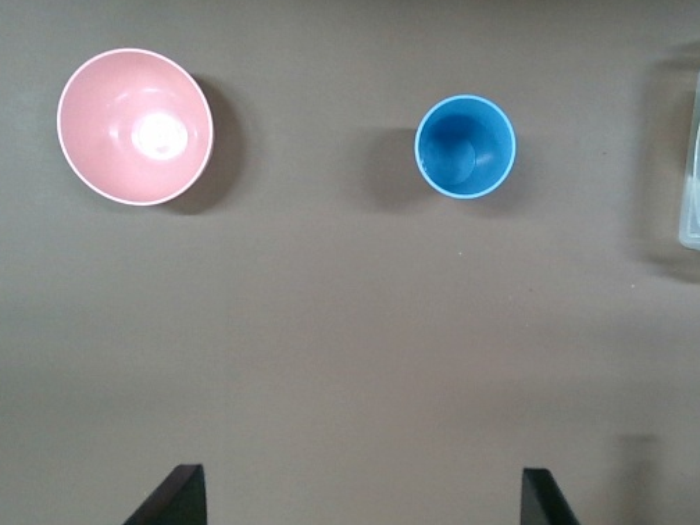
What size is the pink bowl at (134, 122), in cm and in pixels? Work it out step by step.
Physical span ≈ 13.5 cm
Opposite edges: (72, 76), (197, 177)
Span in the image = sqrt((197 - 72)^2 + (177 - 76)^2) = 161 px
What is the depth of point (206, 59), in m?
0.52
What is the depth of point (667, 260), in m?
0.57
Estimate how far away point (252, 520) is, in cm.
58.8
